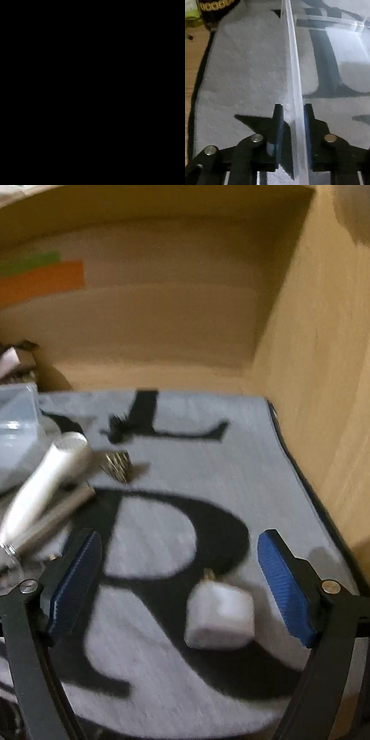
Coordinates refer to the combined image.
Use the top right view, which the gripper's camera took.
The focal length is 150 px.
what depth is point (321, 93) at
About 18.8 cm
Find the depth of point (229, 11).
About 21.3 cm
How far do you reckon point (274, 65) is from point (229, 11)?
About 11.8 cm
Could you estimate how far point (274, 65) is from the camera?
About 20.5 cm
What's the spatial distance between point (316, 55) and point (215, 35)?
About 15.8 cm
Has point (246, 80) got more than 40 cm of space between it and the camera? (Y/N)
N
